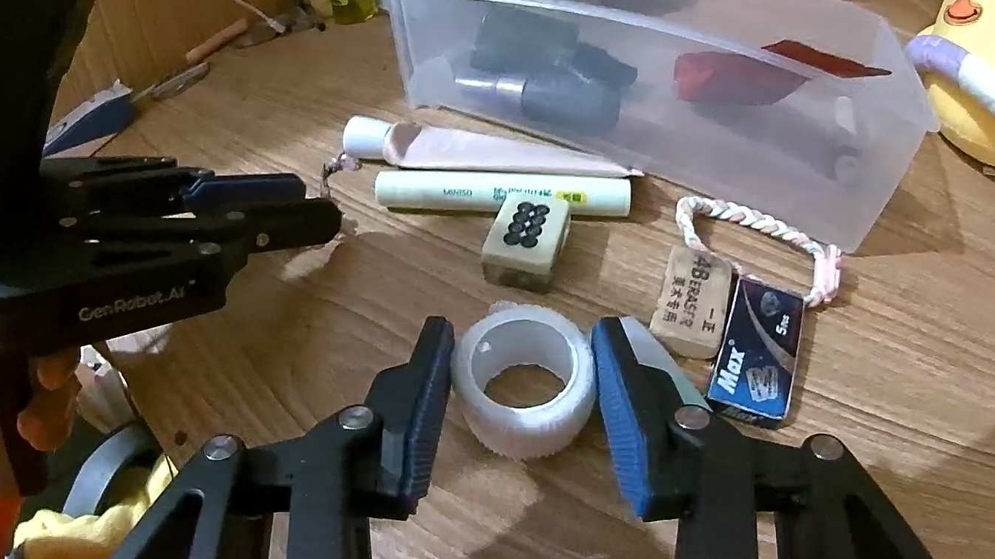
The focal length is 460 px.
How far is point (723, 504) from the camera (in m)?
0.055
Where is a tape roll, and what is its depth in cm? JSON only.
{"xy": [520, 333], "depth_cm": 12.5}
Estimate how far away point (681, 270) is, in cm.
15.2
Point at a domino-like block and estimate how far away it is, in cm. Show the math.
Position in the image: (528, 233)
Endpoints: (491, 232), (560, 249)
Size in pixels = √((560 − 491)² + (249 − 232)²) = 71 px
Actual size ≈ 2.6 cm
Depth = focal length × actual size / size in pixels = 460 × 2.6 / 71 = 16.8 cm
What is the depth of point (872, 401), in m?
0.115
